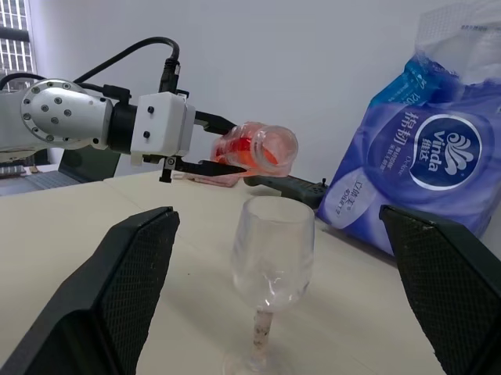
* **width across the bottle:** 1.9 inches.
* **viewer distance to the bottle:** 10.6 inches.
